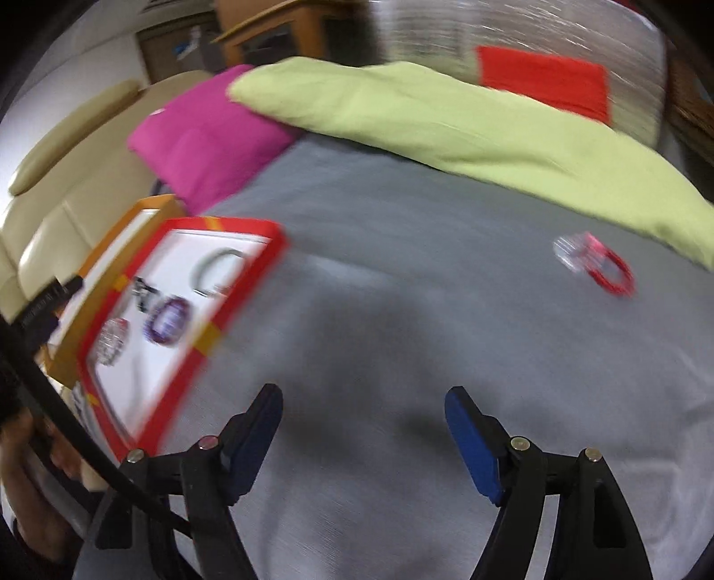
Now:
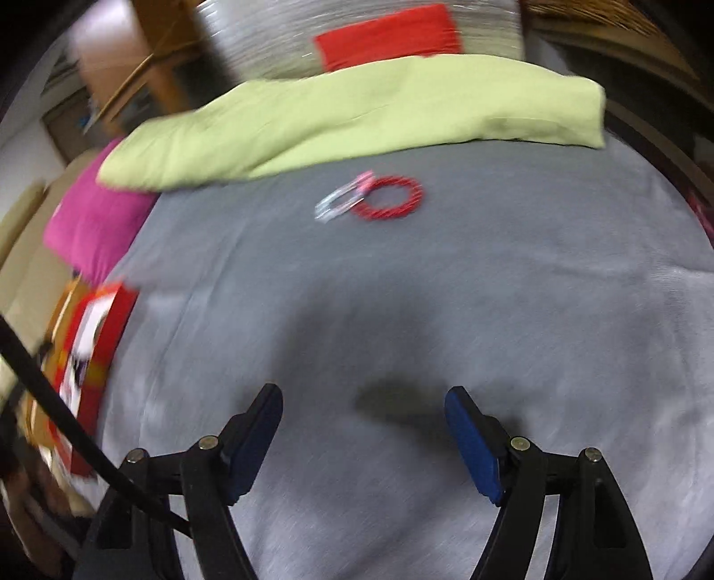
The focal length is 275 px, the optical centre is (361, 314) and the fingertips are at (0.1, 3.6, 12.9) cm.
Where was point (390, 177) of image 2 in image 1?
[611, 253]
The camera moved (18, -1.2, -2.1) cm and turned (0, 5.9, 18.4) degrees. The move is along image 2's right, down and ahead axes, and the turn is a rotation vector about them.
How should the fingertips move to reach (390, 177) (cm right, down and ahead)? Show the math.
Match in image 1: (611, 253)
Lens distortion: too large to triangulate
Depth ≈ 23.8 cm
Right of the camera ≈ 2.7 cm
Down from the camera ≈ -13.0 cm
Offset = (right, down, depth) - fingertips = (2.7, -13.0, 23.8) - (0.1, 3.6, 12.9) = (2.6, -16.6, 10.9) cm
If I closed now, would that point be between the fingertips? no
